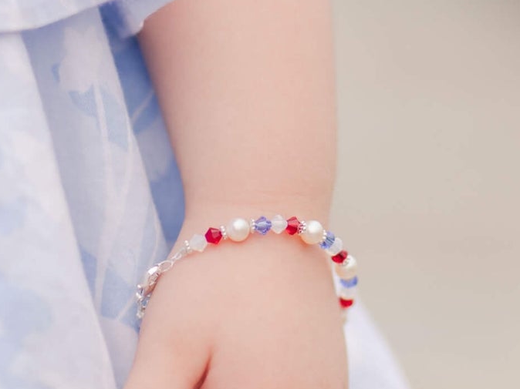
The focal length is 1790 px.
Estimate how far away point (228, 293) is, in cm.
43.8
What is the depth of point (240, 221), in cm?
44.3
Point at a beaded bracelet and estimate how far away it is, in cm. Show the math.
Position in the image: (249, 229)
Edges: (146, 272), (342, 247)
Span in the image = √((342 − 146)² + (272 − 247)²) = 198 px
Actual span ≈ 5.0 cm
Distance = focal length × actual span / span in the image = 1790 × 5.0 / 198 = 45.2 cm
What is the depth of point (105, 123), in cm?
43.9
